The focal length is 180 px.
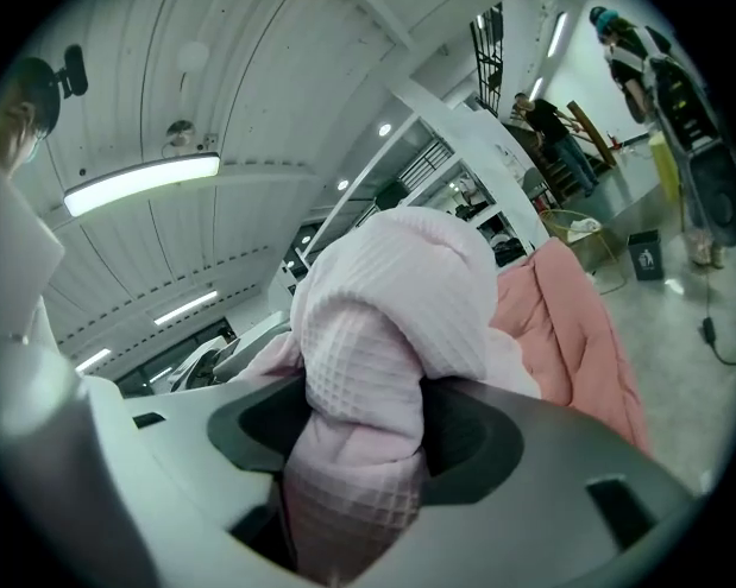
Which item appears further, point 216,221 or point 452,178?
point 216,221

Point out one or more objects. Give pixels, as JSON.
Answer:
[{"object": "cloth", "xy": [371, 405]}, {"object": "seat", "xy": [573, 334]}]

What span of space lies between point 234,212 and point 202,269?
48.95 inches

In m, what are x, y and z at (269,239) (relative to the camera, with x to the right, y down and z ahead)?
(-1.882, -1.038, 3.072)

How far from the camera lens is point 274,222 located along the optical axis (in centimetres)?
271.5

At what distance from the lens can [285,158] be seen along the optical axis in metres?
1.707

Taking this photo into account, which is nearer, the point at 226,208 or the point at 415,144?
the point at 415,144

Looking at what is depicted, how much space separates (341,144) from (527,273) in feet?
7.772

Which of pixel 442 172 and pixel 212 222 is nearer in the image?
pixel 442 172

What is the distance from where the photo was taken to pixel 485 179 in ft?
3.485

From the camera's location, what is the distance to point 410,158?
1469mm

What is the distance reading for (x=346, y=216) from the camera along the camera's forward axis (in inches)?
73.49

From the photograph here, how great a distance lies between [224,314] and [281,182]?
3257 mm

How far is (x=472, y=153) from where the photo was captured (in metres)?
1.046

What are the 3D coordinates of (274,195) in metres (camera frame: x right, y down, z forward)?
(-1.320, -1.386, 2.147)

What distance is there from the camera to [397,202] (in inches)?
51.55

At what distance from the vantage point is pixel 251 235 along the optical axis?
2.582 m

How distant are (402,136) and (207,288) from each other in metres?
3.874
